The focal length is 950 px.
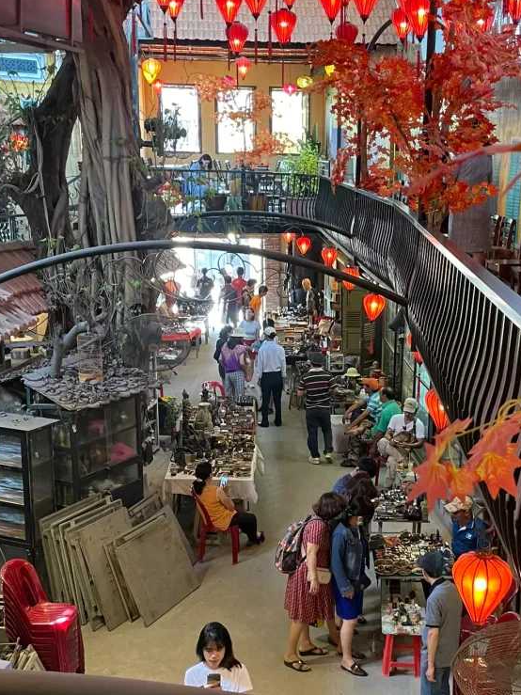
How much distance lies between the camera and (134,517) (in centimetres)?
1073

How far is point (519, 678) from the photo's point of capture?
462 centimetres

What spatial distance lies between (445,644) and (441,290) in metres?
2.82

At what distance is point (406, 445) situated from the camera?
11.9 meters

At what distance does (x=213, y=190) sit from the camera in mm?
25665

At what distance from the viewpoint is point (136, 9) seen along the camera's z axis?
17049 millimetres

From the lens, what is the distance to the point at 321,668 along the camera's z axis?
8.47m

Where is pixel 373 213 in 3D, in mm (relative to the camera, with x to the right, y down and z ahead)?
(1759, -2053, 14849)

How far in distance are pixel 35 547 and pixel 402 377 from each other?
28.0ft

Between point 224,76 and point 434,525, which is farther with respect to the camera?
point 224,76

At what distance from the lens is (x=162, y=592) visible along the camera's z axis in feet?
32.8

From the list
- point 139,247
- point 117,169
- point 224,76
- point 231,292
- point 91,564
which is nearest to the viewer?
point 139,247

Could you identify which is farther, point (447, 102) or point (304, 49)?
point (304, 49)

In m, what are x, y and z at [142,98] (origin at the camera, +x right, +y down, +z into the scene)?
(-3.61, -7.62, 30.63)

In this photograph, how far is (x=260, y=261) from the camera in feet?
108

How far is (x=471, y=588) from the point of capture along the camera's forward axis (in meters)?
5.54

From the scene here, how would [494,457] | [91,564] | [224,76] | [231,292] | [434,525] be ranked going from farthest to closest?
[224,76], [231,292], [434,525], [91,564], [494,457]

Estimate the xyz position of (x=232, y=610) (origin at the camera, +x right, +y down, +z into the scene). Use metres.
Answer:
(-0.30, 2.79, 9.81)

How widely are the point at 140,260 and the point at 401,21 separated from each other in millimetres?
5039

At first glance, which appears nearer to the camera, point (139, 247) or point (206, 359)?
point (139, 247)

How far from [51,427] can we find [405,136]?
4782 millimetres

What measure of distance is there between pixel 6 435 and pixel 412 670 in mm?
4739

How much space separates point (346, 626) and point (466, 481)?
7243 millimetres
